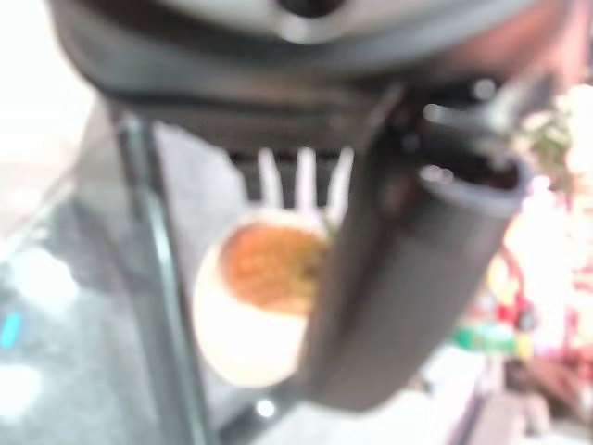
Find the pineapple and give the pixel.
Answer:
[269, 270]

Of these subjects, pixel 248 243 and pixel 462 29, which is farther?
pixel 248 243

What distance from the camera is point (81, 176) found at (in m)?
0.232

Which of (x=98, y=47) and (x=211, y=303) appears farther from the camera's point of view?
(x=211, y=303)

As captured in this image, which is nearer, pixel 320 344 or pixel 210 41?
pixel 210 41

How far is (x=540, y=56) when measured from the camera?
1.65 inches

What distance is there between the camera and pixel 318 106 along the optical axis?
5.2 cm

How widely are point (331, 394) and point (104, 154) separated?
0.888 ft

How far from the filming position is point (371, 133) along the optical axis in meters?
0.061

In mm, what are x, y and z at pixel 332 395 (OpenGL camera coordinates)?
(7, -51, -88)

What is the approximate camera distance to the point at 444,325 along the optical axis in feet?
0.207

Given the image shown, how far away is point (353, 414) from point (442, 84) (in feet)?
0.320

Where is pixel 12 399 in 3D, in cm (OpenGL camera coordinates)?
(-20.6, -11.5, -18.7)

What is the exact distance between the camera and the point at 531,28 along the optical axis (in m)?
0.038

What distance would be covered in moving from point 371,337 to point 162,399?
233 millimetres

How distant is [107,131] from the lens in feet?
0.807

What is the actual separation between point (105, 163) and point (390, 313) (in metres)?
0.276

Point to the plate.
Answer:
(236, 343)

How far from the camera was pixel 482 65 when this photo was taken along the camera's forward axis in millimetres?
44
